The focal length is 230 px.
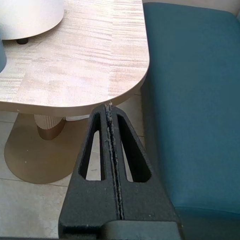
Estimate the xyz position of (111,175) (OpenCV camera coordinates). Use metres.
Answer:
(-0.003, 0.020, 0.082)

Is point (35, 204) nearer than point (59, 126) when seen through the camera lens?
Yes

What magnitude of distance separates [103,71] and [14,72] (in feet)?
0.45

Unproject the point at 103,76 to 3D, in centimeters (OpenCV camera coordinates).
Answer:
(-2.7, -6.7, 35.0)

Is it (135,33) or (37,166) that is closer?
(135,33)

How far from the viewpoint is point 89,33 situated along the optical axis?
1.418ft

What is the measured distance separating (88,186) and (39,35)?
1.323 feet

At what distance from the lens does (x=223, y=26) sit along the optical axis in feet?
3.49

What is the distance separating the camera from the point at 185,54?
0.91m

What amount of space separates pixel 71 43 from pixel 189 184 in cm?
41.1

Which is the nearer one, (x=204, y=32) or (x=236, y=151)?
(x=236, y=151)

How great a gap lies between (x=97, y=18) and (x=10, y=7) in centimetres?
19.4

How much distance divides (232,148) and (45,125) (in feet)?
2.41

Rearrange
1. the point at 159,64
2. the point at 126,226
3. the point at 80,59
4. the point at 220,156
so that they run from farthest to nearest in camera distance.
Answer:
the point at 159,64, the point at 220,156, the point at 80,59, the point at 126,226

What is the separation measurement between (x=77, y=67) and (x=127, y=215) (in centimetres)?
31.7

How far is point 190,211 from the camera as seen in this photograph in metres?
0.55

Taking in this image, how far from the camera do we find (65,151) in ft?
3.43

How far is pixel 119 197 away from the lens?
75 millimetres

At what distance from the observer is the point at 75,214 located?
6.6cm

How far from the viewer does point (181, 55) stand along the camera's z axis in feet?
2.96

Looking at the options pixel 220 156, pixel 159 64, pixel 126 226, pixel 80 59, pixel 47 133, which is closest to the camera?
pixel 126 226

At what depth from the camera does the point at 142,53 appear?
405mm

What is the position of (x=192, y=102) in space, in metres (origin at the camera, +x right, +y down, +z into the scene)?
(0.217, -0.053, 0.737)
